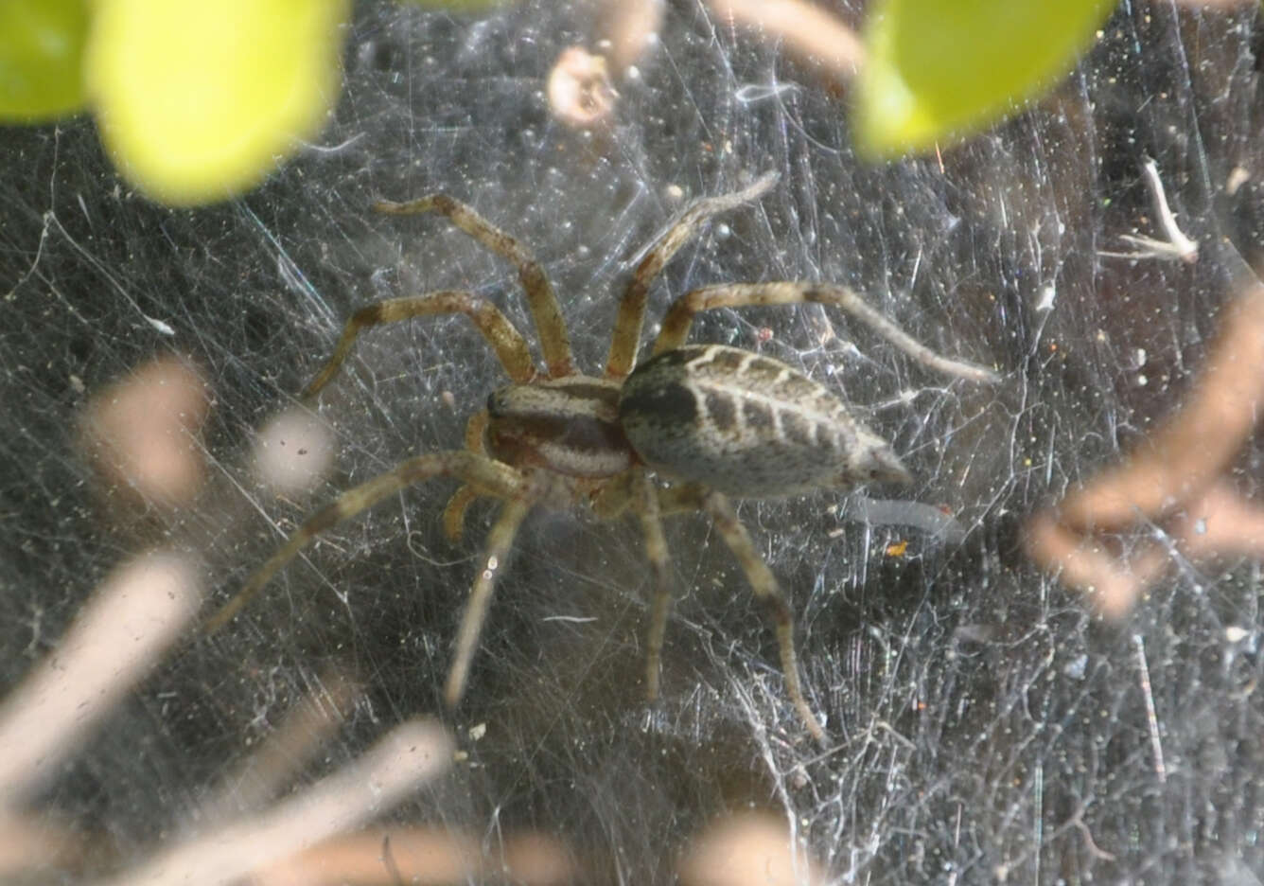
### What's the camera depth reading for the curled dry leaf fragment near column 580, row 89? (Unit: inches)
Approximately 2.7 inches

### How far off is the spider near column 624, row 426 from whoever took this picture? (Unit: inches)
Approximately 2.2 inches

